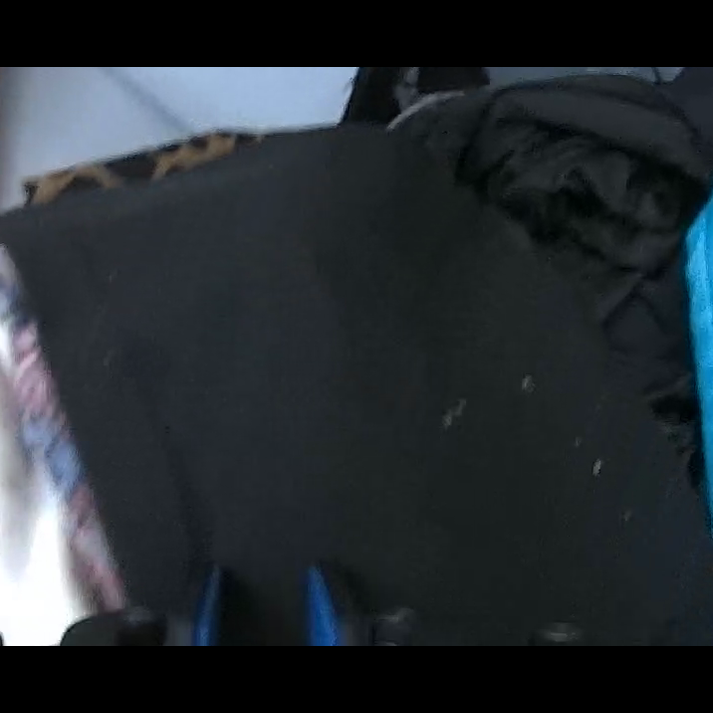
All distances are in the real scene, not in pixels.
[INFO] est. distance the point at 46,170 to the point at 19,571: 213 mm.
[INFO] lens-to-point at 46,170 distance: 338 mm.
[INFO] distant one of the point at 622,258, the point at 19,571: The point at 622,258.
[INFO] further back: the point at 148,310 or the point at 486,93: The point at 486,93.
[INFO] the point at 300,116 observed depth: 410 mm.
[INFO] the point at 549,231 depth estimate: 413 mm.
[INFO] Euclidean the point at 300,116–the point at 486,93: 110 mm.
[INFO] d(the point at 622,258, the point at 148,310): 277 mm.
